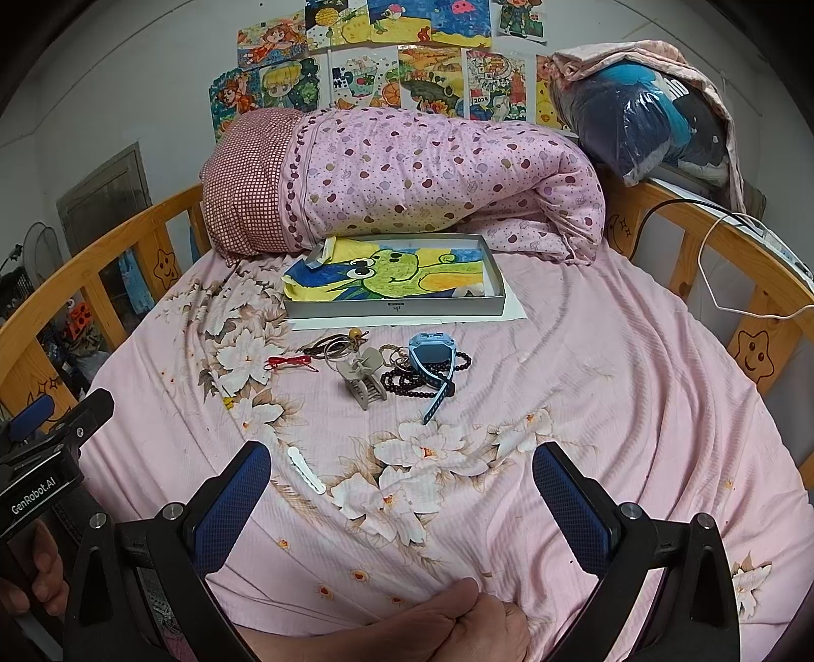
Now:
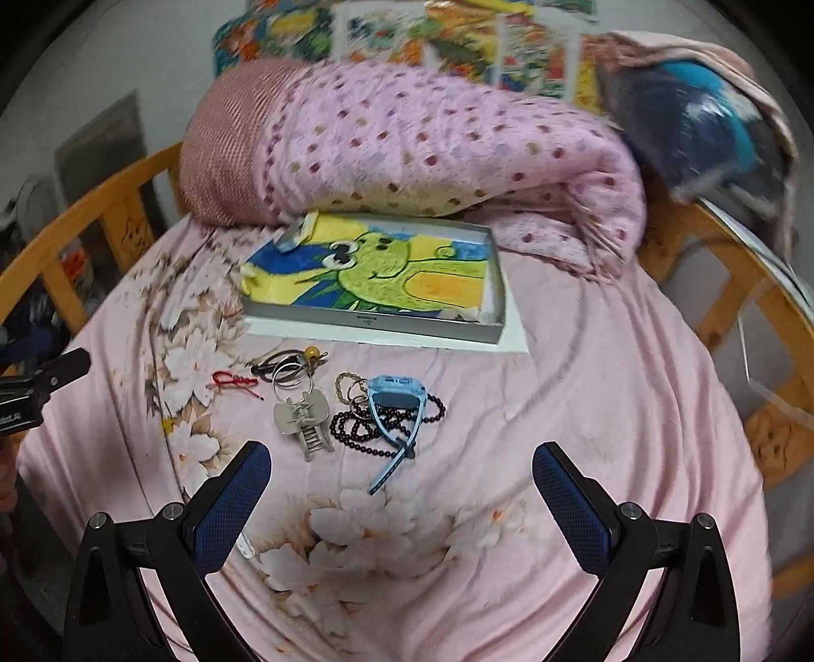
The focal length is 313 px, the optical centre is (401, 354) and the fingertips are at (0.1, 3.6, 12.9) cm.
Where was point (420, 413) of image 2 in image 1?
[453, 362]
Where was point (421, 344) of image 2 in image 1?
[441, 321]
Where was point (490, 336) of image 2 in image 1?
[495, 309]
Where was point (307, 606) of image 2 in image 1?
[380, 528]
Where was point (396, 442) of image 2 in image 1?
[438, 382]
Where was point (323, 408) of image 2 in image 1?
[376, 362]
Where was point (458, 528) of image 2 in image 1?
[502, 433]
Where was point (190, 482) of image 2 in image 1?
[256, 441]
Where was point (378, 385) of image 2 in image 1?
[417, 341]
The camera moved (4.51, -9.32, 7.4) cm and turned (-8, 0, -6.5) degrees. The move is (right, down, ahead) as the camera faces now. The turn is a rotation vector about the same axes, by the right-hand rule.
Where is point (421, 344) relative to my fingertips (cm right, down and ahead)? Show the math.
In image 1: (441, 321)
Lens distortion: small
With the camera's turn undone = (441, 321) rotated by (8, 0, 6.5) degrees = (448, 281)
Shift in y = 281 − 344 = -63 px
Pixels from centre = 281 − 354 = -73 px
Depth = (focal length × move down − pixels from centre × move ahead) ÷ shift = (313 × (-9.32) − (-73) × 7.4) ÷ (-63) = (-2917.16 − (-540.2)) ÷ (-63) = -2376.96 ÷ (-63) = 37.7 cm
Right of the camera = (x − centre x) × depth ÷ focal length = (421 − 401) × 37.7 ÷ 313 = 2.4 cm
Down from the camera = (y − centre y) × depth ÷ focal length = (344 − 354) × 37.7 ÷ 313 = -1.2 cm
From the fingertips = (right, down, depth) − fingertips = (2.4, -1.2, 37.7) − (0.1, 3.6, 12.9) = (2.3, -4.8, 24.8) cm
Is that point where the fingertips would close? no
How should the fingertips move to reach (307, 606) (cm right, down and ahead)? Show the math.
In image 1: (380, 528)
Lens distortion: too large to triangulate
Depth by eye ≈ 18.1 cm
Right of the camera ≈ -7.6 cm
Down from the camera ≈ 20.2 cm
From the fingertips = (right, down, depth) − fingertips = (-7.6, 20.2, 18.1) − (0.1, 3.6, 12.9) = (-7.7, 16.6, 5.2) cm
Is that point where the fingertips would close? no
